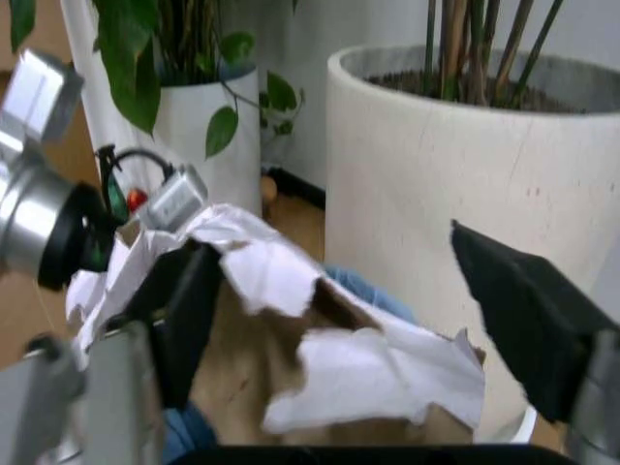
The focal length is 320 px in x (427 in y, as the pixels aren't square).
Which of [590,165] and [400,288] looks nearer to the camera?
[590,165]

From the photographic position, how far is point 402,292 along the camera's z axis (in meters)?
0.44

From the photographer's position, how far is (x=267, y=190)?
1.17m

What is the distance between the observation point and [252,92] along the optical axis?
0.88m

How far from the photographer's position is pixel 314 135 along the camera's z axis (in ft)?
3.97

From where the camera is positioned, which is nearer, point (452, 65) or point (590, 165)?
point (590, 165)

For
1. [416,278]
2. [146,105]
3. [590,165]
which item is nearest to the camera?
[590,165]

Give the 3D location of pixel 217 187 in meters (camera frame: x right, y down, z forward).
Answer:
(-0.261, -0.106, 0.938)

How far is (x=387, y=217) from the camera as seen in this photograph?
423mm

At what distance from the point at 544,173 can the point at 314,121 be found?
3.060 feet

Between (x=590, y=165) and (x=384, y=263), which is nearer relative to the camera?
(x=590, y=165)

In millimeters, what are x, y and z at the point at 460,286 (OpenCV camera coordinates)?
(195, 48, 395)

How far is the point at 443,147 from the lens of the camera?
13.73 inches

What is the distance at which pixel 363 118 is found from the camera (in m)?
0.42

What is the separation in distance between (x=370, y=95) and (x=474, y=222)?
0.17 meters

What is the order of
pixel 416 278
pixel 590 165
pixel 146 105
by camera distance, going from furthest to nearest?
1. pixel 146 105
2. pixel 416 278
3. pixel 590 165

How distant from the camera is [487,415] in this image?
1.535ft

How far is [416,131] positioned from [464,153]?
0.06 m

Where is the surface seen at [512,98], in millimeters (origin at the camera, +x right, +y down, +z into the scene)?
(333, -164, 501)

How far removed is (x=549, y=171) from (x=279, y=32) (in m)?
1.02

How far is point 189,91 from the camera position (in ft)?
2.57

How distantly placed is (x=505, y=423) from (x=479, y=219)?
0.30m

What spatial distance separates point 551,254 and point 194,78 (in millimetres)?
814
